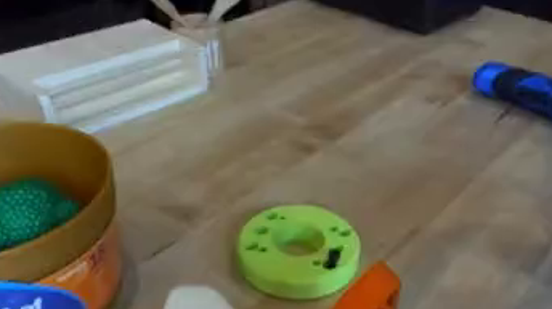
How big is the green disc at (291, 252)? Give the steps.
True size ≈ 8.5 cm
Edges: (238, 252), (360, 252)
Apparent size = 360 - 238 = 122 px
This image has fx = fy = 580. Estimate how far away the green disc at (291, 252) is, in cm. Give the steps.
Distance from the camera = focal length × true size / apparent size = 580 × 8.5 / 122 = 40.4 cm
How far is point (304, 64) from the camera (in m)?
0.717
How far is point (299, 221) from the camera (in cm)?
43.6
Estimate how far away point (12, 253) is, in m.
0.277
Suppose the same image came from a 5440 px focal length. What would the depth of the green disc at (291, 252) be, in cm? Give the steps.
Distance from the camera = focal length × true size / apparent size = 5440 × 8.5 / 122 = 379.0 cm
